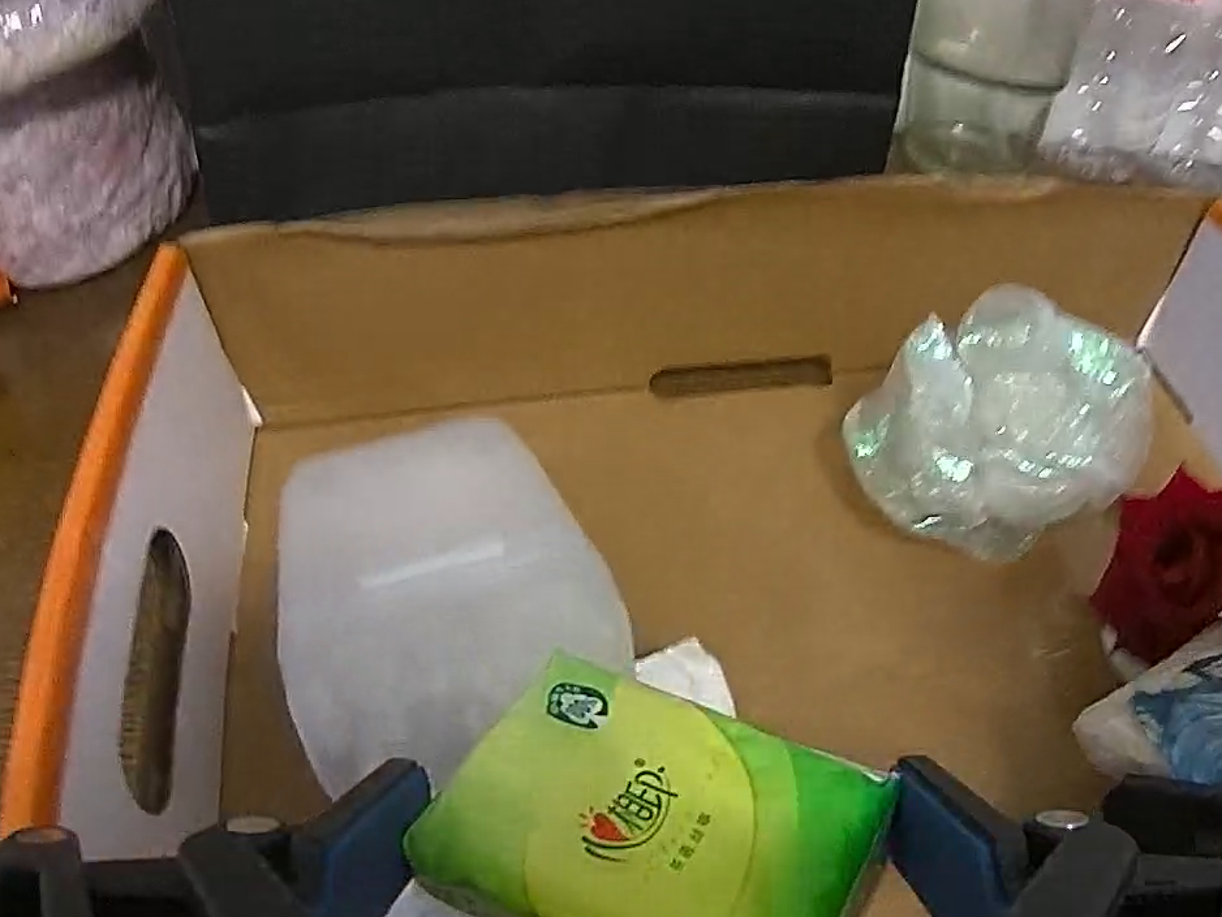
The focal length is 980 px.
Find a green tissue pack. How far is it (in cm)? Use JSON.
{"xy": [666, 836], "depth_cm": 13.3}
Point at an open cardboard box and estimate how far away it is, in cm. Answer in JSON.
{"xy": [457, 314], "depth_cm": 26.0}
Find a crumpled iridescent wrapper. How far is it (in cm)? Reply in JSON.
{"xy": [1003, 434], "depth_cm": 23.2}
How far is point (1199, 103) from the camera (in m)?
0.399
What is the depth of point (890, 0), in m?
0.291
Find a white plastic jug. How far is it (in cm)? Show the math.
Location: (433, 562)
Endpoints: (277, 645), (603, 558)
Size in pixels = sqrt((603 - 277)**2 + (645 - 558)**2) = 337 px
Real size ~ 6.5 cm
Depth = focal length * real size / size in pixels = 980 * 6.5 / 337 = 18.9 cm
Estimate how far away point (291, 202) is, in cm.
32.1
